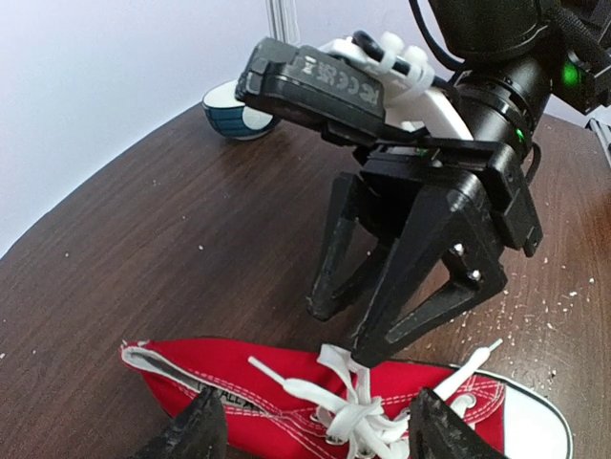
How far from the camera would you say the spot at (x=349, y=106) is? Looks like 104 mm.
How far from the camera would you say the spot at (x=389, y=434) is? Looks like 132 mm.
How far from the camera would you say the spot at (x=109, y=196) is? Looks like 362 mm.
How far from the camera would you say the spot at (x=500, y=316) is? Looks like 211 mm.
